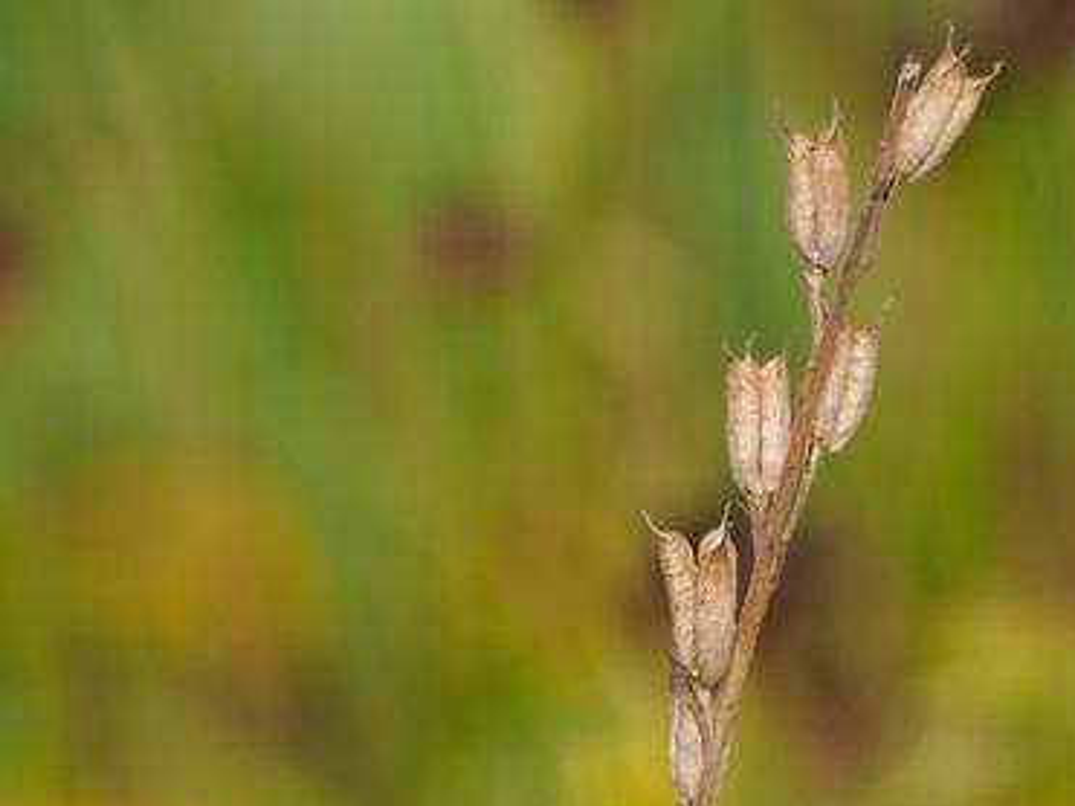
1. Would you mind estimating how wide the seed capsule at [699, 598] is?
Around 0.2 inches across.
